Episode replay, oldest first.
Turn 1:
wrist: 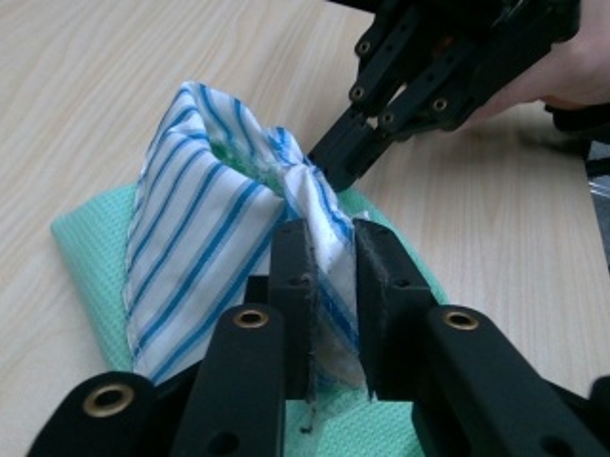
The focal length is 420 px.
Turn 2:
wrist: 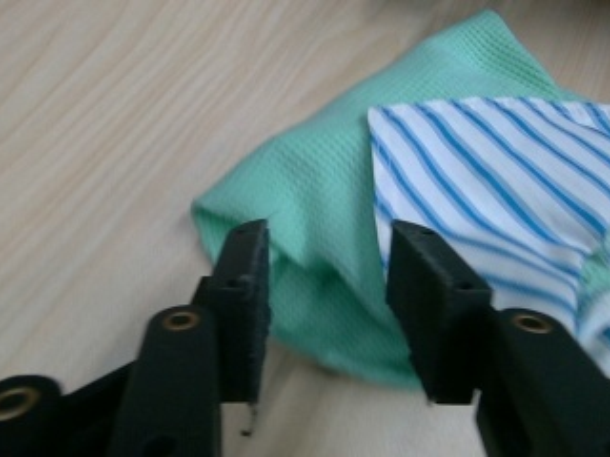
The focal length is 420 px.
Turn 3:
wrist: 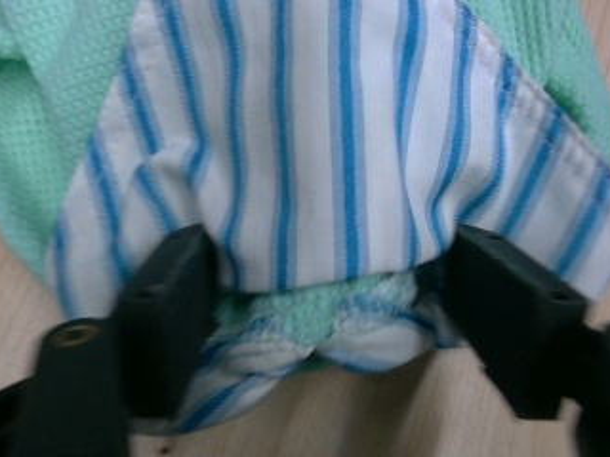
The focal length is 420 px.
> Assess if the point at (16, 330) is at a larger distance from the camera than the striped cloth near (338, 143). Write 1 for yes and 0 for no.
1
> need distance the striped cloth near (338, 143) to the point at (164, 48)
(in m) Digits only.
0.042
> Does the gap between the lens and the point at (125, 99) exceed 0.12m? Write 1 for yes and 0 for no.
0
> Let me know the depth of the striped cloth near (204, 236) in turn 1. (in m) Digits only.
0.121
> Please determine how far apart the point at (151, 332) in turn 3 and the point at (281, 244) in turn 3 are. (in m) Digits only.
0.030
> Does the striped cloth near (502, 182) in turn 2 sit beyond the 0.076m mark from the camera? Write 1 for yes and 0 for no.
1
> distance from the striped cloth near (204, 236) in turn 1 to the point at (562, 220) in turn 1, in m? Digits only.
0.226
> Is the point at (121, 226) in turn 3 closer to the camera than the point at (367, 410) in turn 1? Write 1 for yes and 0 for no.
1
